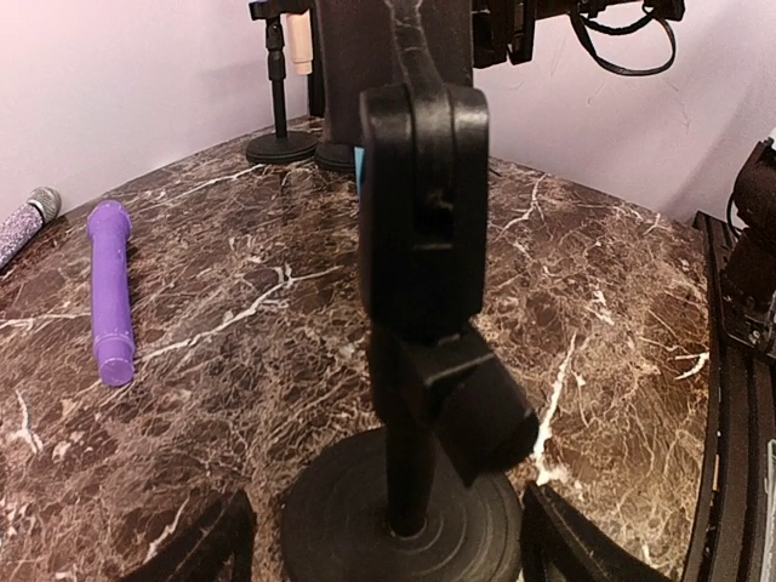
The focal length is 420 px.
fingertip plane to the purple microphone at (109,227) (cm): 26
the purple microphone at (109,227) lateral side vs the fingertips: left
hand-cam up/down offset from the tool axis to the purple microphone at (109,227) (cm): up by 1
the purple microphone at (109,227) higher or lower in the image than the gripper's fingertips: higher
